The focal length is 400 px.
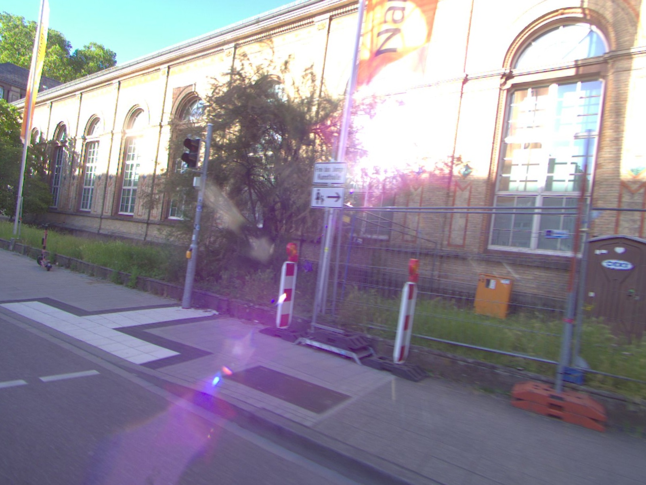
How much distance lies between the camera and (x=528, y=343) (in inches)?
207

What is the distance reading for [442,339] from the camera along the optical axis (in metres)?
5.62

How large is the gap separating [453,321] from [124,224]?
19.8 meters

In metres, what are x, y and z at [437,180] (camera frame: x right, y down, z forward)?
(3.19, -1.65, 11.28)

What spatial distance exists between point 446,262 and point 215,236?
6185mm

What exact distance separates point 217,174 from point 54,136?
25763 mm

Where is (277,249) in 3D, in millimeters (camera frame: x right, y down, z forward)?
(-1091, 173, 9456)

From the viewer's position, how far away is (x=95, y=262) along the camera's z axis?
10713mm

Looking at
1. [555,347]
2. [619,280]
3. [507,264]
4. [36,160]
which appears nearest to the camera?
[555,347]

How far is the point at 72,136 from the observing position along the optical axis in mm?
25775

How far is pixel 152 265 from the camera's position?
10.0 meters

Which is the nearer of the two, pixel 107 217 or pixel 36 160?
pixel 107 217

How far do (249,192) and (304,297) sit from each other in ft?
10.3

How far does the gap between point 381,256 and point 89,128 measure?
72.9 feet

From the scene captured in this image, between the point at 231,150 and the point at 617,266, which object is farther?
the point at 231,150

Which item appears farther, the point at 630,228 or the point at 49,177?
the point at 49,177

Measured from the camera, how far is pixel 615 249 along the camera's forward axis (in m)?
7.66

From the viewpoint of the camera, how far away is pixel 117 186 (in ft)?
72.3

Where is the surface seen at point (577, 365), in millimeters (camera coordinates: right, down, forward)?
(2928, 1360, 4664)

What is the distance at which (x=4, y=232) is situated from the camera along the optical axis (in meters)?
16.4

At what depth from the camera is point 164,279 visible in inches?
353

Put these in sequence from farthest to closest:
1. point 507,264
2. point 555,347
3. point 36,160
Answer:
point 36,160
point 507,264
point 555,347

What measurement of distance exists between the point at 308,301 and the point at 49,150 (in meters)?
28.8
